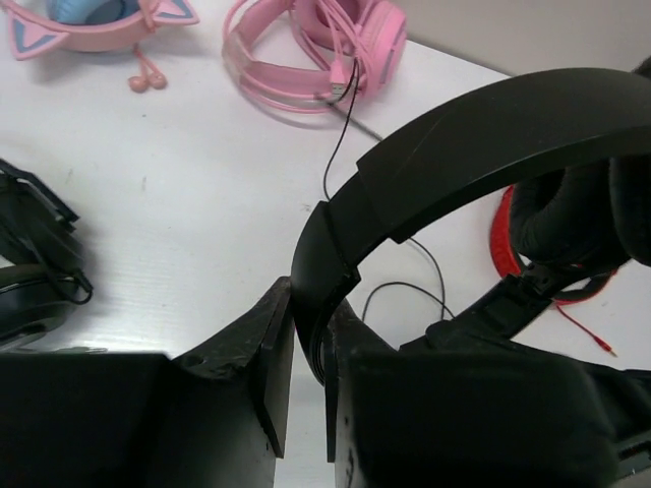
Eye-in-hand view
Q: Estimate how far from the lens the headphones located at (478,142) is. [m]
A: 0.082 m
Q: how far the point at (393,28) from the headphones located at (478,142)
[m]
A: 0.424 m
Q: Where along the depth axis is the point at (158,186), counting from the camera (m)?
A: 0.396 m
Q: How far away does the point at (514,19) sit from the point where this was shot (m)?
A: 0.547 m
